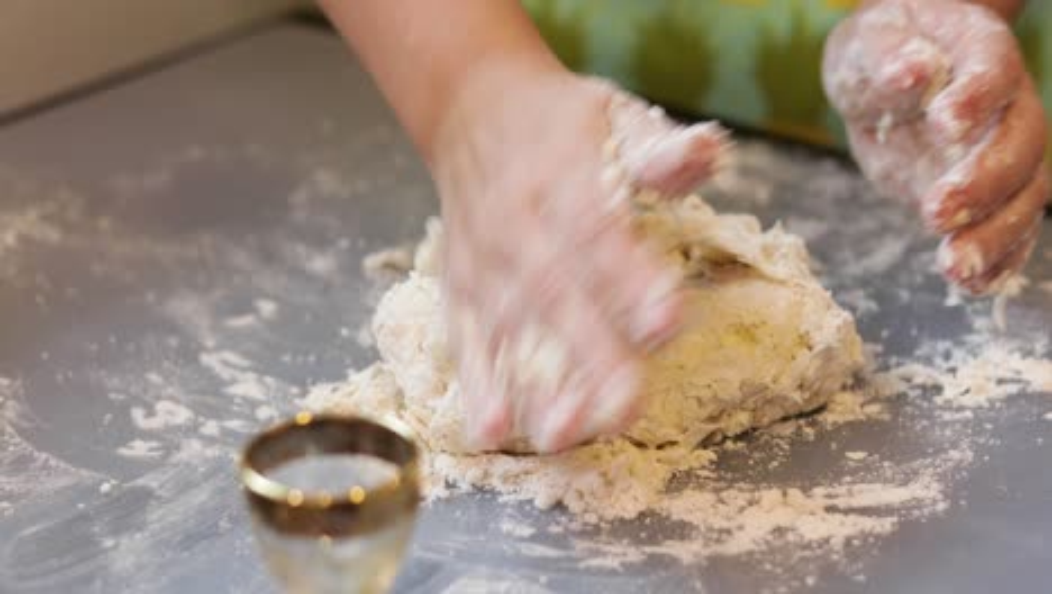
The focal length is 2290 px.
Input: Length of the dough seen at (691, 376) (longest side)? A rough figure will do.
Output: 23 cm.
